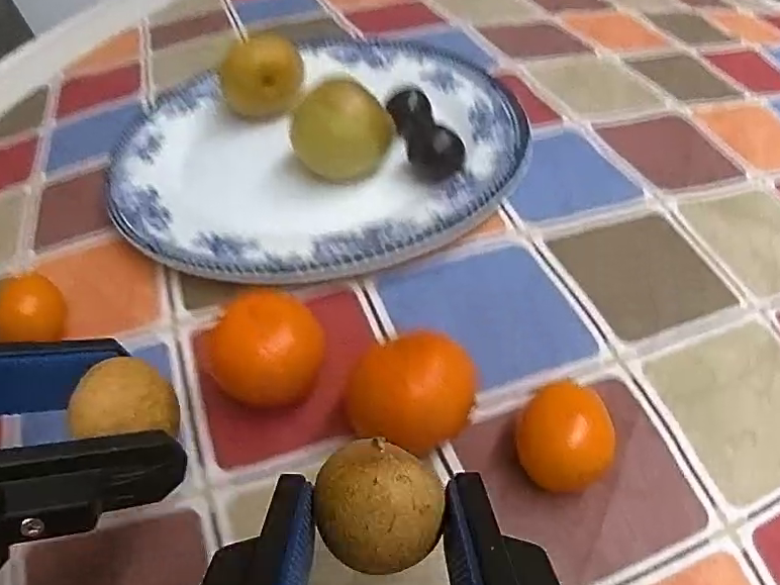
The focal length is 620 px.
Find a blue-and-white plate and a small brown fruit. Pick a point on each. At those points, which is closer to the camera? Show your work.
Blue-and-white plate: at (214, 196), depth ≈ 29.1 cm
Small brown fruit: at (377, 497), depth ≈ 11.0 cm
Compare the depths: 11.0 < 29.1
Closer: small brown fruit
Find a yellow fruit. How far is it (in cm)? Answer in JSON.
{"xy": [259, 74], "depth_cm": 31.0}
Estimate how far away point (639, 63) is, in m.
0.374
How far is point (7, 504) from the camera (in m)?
0.097
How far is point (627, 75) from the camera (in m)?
0.362
